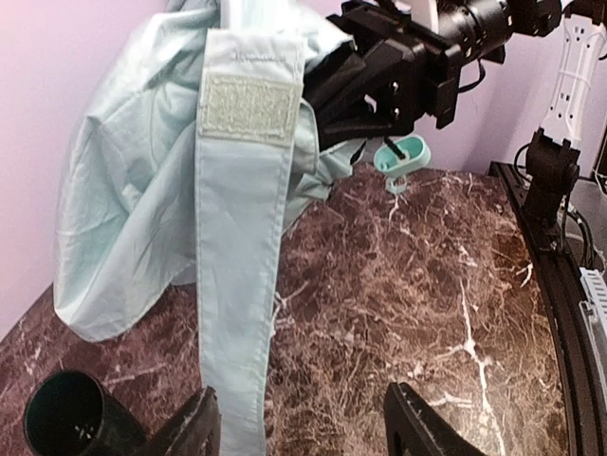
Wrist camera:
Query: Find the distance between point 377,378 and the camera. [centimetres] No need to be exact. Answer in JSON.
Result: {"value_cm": 29}
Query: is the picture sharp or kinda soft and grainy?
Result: it's a bit soft and grainy, though the main objects are still clear enough to make out.
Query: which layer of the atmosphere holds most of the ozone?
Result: the stratosphere
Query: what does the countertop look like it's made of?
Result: it looks like dark reddish-brown marble with pale veins, or something made to look like it.
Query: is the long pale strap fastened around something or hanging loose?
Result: hanging loose
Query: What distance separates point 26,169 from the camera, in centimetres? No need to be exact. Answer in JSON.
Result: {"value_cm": 38}
